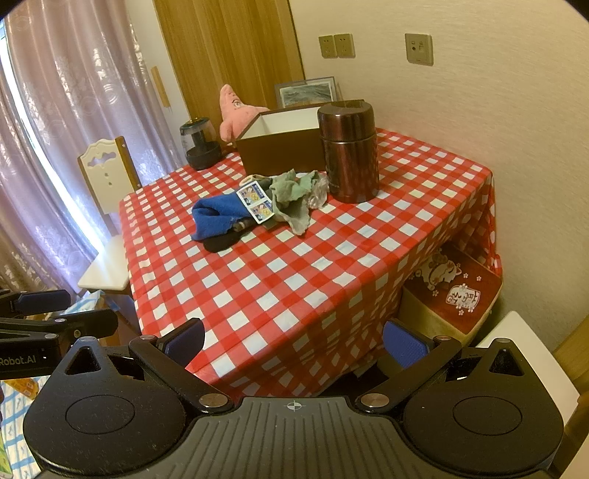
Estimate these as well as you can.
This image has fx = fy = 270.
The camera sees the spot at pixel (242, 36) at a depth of 75.0 cm.
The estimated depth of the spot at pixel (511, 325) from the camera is 57.1 cm.
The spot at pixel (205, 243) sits 53.7 cm from the camera.
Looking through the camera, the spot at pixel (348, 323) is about 44.9 cm away.
